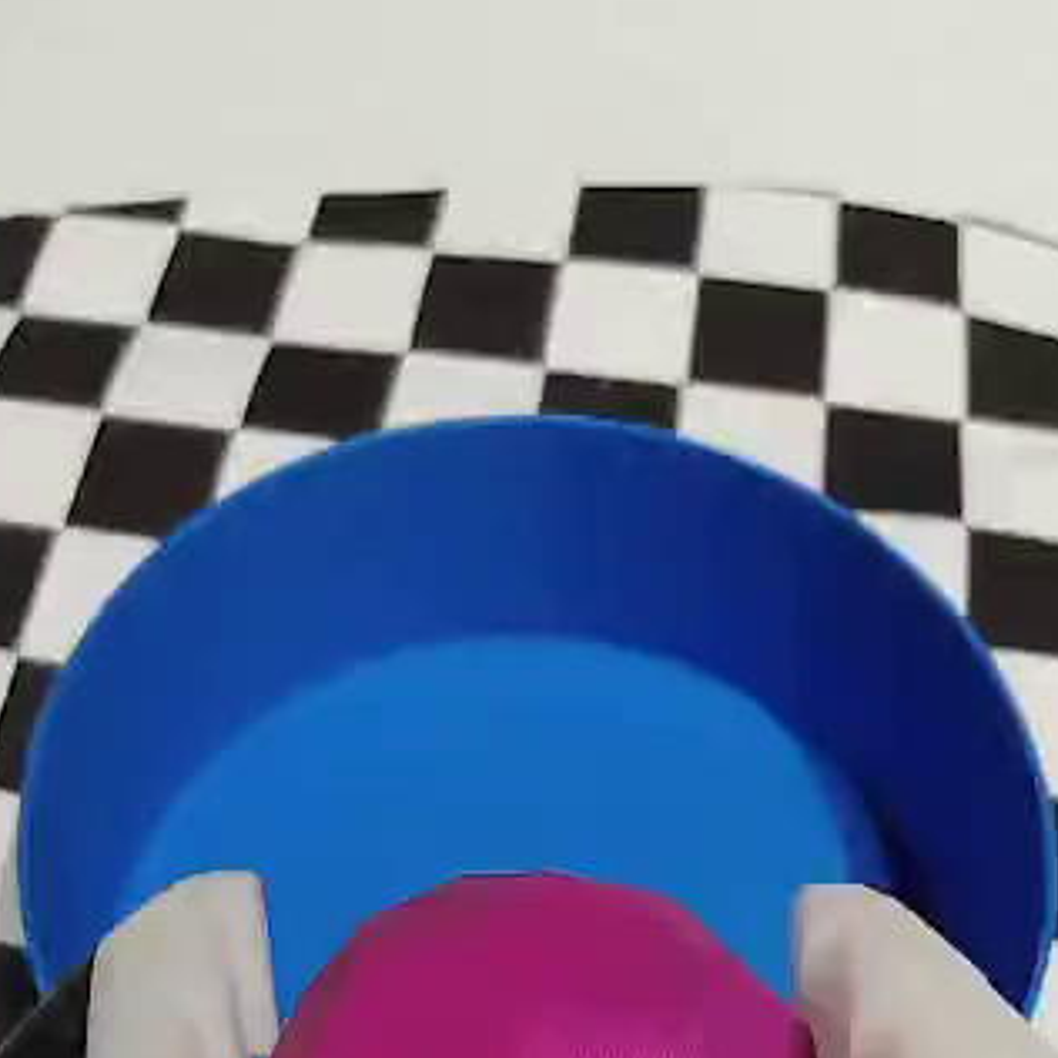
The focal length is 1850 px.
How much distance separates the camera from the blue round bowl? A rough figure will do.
About 228 millimeters

